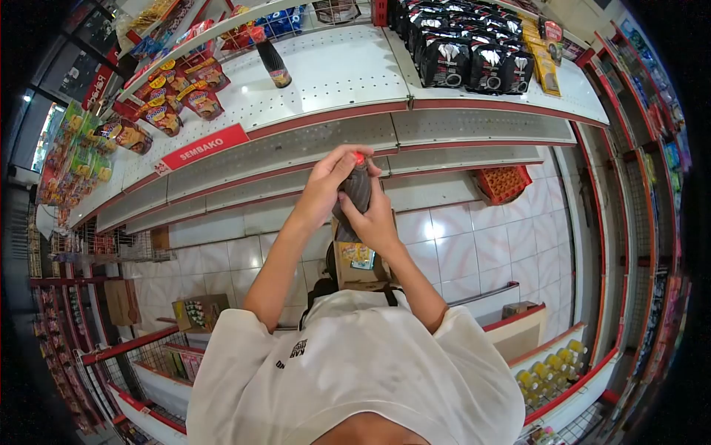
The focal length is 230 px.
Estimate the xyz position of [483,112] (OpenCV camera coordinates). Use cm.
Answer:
(46.9, -39.0, 63.0)

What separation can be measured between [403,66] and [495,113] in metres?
0.467

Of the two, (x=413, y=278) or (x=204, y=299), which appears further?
(x=204, y=299)

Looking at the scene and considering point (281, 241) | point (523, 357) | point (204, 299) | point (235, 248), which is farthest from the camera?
point (235, 248)

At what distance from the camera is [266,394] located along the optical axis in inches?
7.14

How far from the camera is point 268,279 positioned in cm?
34.9

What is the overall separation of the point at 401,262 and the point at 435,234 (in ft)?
3.812

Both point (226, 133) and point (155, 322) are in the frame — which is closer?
point (226, 133)

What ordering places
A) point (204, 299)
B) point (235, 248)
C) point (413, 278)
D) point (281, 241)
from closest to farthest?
point (281, 241), point (413, 278), point (204, 299), point (235, 248)

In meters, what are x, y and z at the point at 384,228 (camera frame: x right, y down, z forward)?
(0.053, 0.007, 0.351)

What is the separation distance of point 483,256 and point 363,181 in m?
1.451

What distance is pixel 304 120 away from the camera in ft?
1.408

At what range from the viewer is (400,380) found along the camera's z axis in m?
0.206

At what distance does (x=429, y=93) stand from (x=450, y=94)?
5.0cm

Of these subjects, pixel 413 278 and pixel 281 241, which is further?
pixel 413 278

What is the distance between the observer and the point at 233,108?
438 millimetres

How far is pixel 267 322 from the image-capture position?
0.370 meters

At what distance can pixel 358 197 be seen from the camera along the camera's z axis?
12.99 inches

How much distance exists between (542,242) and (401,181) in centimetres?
136.5

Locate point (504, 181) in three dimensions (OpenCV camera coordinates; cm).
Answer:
(91.3, -25.2, 111.0)

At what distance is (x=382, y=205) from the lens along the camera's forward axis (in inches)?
13.60

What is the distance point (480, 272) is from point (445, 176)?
0.725 meters

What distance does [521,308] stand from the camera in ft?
3.997
